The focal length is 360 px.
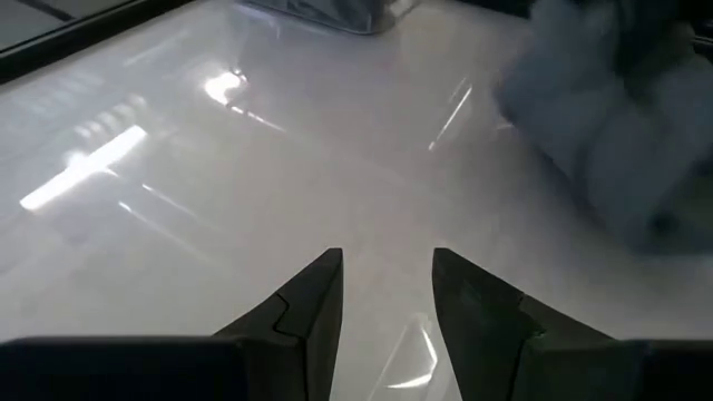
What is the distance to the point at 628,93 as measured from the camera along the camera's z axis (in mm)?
198

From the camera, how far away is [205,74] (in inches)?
13.67

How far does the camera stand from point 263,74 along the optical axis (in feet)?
1.151

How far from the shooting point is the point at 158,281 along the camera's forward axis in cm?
20.7

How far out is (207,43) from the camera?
386 millimetres

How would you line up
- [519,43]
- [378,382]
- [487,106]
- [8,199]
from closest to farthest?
[378,382] < [8,199] < [487,106] < [519,43]

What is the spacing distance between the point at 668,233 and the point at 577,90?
0.294 feet

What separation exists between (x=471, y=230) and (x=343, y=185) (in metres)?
0.094

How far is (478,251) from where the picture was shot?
0.229 metres

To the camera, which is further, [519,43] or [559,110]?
[519,43]

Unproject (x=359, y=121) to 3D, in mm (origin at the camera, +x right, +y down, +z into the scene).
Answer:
(0, -70, 309)

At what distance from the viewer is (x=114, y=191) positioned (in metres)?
0.249

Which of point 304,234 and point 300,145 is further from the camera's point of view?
point 300,145

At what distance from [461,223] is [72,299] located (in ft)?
0.773

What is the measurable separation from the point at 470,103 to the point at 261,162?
0.198 meters

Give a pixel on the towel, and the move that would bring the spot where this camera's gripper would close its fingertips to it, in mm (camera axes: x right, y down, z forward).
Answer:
(624, 134), offset (132, -56, 81)

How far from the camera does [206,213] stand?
0.240 m

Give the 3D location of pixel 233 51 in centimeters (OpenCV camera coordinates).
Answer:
(-13.2, -16.0, 37.7)
